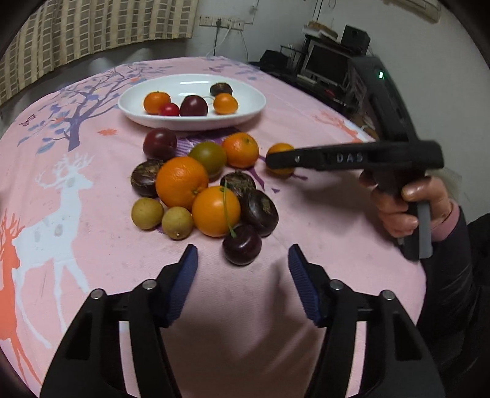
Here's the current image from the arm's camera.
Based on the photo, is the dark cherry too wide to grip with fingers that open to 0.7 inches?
yep
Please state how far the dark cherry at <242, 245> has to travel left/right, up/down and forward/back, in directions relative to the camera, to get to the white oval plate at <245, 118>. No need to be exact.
0 inches right, 6 inches up and 4 inches forward
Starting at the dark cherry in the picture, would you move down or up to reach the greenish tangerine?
up
